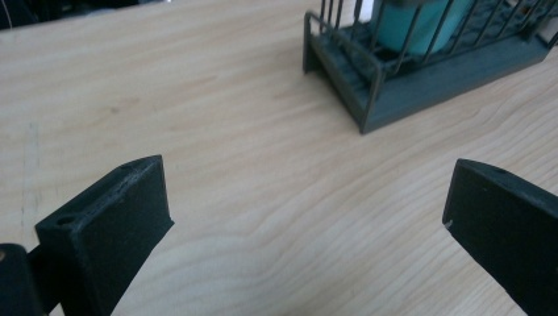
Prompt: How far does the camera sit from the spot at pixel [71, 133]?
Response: Roughly 22.6 cm.

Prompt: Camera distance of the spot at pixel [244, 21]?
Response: Roughly 34.2 cm.

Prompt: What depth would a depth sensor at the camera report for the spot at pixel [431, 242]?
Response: Roughly 16.9 cm.

